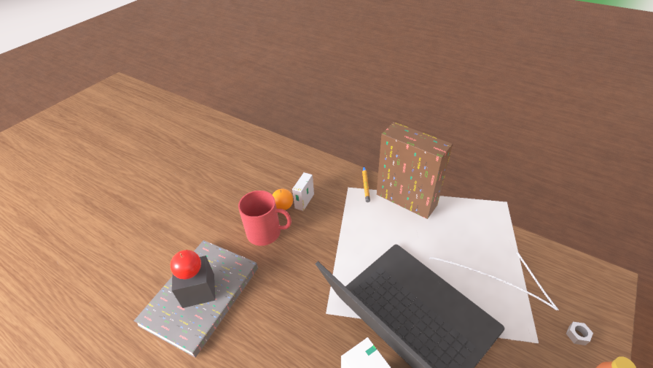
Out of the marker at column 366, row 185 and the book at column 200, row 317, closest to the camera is the book.
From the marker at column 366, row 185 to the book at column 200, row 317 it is 56 centimetres.
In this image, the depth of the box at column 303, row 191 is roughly 104 centimetres.
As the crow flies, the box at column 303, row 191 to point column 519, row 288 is 58 centimetres.
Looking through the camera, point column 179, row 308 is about 86 centimetres away.
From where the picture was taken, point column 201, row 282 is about 82 centimetres away.
